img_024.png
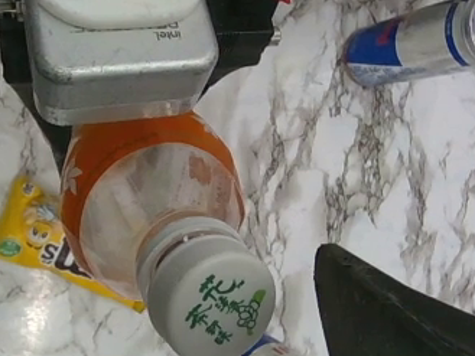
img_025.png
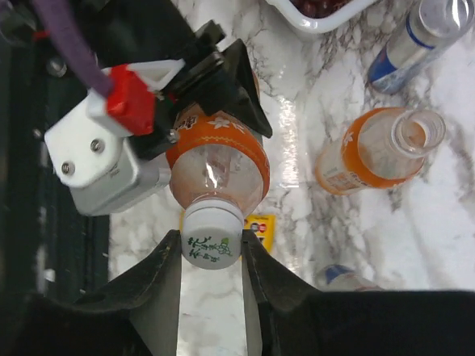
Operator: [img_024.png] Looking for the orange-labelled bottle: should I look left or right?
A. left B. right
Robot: A.
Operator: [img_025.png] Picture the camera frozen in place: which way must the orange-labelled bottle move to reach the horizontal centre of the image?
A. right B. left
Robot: B.
